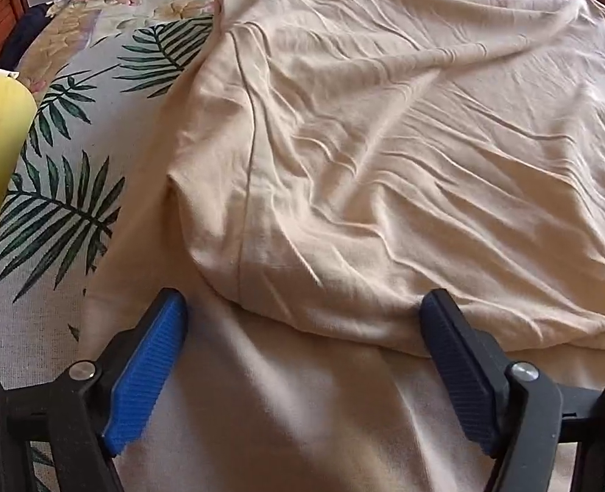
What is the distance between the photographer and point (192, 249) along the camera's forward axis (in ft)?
0.37

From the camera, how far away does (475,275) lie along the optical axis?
12.8 centimetres

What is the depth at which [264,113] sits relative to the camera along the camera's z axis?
13.8cm

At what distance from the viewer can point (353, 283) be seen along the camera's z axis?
114mm

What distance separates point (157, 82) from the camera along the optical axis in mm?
193

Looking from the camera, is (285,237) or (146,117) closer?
(285,237)

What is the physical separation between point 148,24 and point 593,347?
959 mm

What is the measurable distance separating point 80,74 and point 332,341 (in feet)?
0.75

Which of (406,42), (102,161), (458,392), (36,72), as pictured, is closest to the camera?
(458,392)

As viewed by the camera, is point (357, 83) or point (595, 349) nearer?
point (595, 349)

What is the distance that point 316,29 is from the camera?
17.5 centimetres

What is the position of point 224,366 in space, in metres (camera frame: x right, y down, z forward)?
(-0.023, 0.037, 0.108)

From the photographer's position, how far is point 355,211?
0.439 feet

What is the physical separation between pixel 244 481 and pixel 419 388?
0.06 metres

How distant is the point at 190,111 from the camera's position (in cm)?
12.8

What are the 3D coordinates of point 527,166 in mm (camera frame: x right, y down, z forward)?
(107, -35, 152)

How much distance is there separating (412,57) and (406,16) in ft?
0.21

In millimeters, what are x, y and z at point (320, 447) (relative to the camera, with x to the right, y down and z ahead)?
(5, 58, 98)

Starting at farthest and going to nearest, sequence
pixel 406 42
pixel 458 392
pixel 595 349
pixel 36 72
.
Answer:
1. pixel 36 72
2. pixel 406 42
3. pixel 595 349
4. pixel 458 392

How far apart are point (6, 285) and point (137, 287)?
0.228 ft

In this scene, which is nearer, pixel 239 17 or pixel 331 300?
pixel 331 300

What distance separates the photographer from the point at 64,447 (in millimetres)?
52
